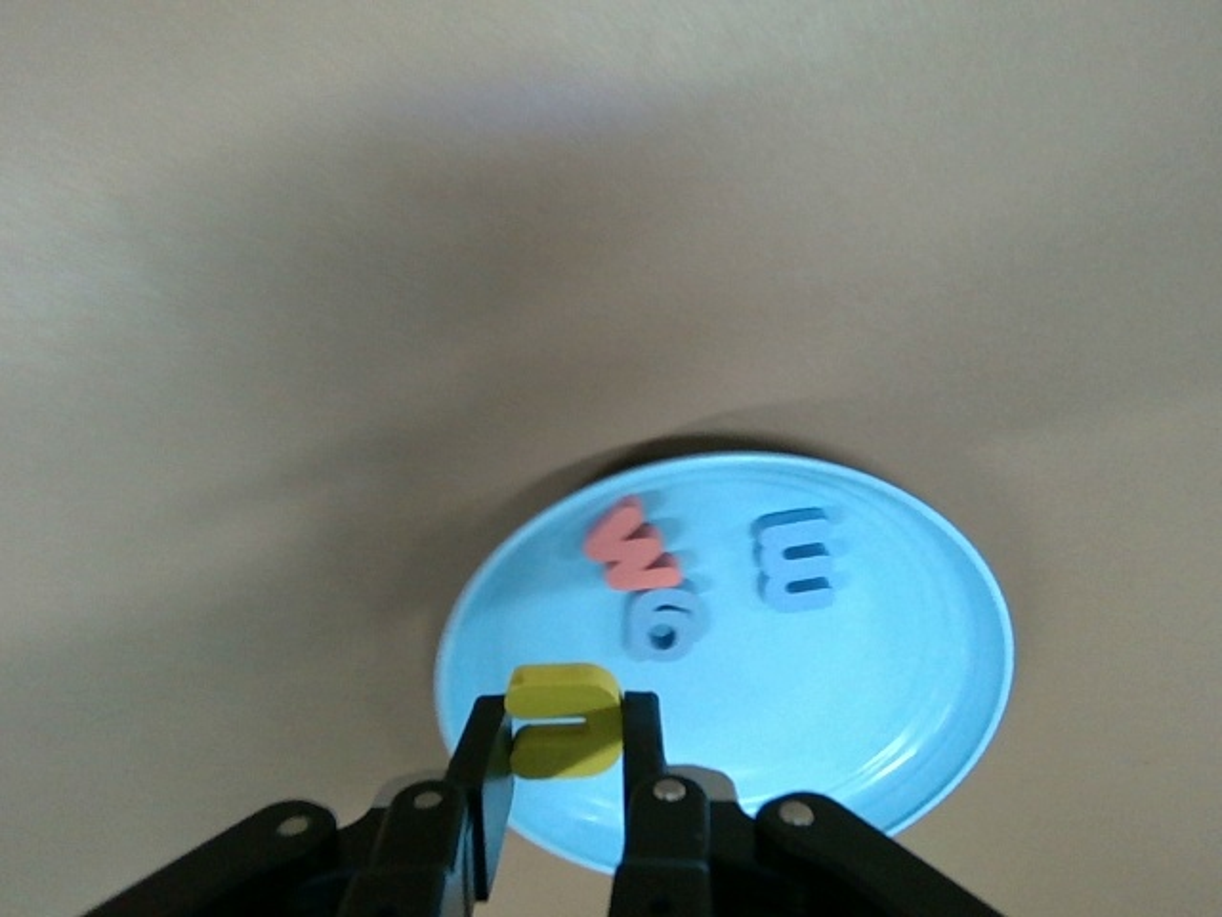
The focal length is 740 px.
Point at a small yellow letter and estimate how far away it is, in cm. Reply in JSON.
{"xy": [596, 726], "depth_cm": 14.4}
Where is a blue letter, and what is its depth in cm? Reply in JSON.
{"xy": [661, 623], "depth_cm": 26.5}
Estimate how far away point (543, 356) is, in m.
0.22
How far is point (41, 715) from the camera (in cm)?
28.8
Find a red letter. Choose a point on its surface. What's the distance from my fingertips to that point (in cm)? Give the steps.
Where the fingertips would meet: at (566, 730), depth ≈ 16.4 cm
Red letter: at (632, 549), depth ≈ 24.3 cm
Forward = object depth - fingertip depth = 24.3 - 16.4 = 7.9 cm
Right of the fingertips ≈ 1.7 cm
Down from the fingertips ≈ -3.1 cm
Straight-line distance = √(forward² + right² + down²) = √(7.9² + 1.7² + (-3.1)²) = 8.7 cm
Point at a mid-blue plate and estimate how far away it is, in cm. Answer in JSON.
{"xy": [896, 631], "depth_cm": 26.5}
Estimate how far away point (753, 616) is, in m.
0.27
